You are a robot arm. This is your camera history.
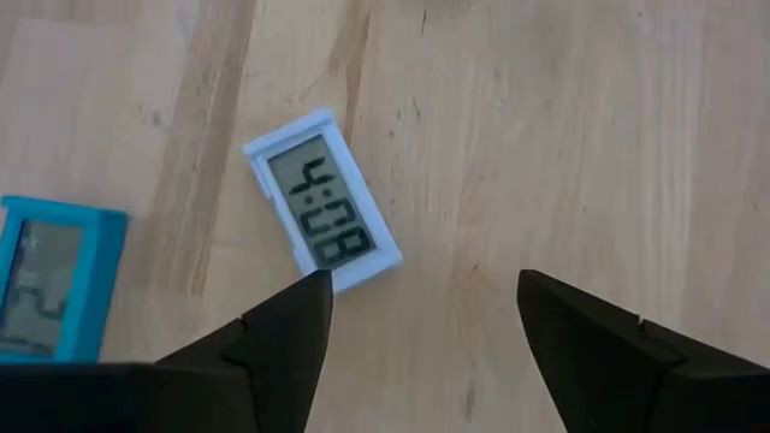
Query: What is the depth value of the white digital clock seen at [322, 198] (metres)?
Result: Roughly 0.139 m
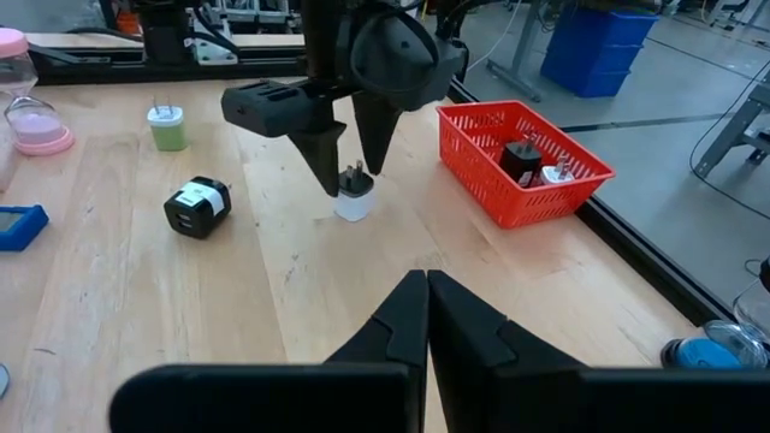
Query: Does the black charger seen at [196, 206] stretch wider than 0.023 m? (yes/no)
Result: Yes
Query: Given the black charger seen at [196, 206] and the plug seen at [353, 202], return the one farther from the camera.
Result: The plug
